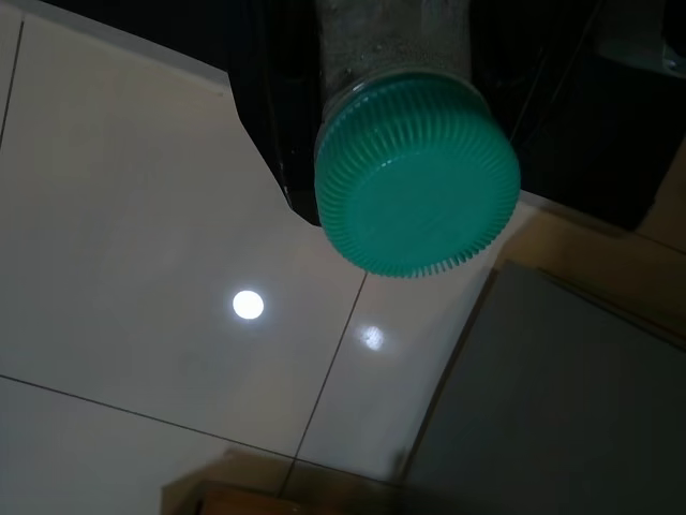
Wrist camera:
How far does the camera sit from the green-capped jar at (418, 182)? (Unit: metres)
0.064 m.
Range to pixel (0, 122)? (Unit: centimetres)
60.7 cm.
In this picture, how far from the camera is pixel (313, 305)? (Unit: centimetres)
72.4 cm.
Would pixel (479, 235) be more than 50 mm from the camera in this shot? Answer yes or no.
Yes.
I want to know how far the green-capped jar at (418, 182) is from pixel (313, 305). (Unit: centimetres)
66.7 cm.
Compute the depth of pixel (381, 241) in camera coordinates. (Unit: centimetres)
7.1 cm.
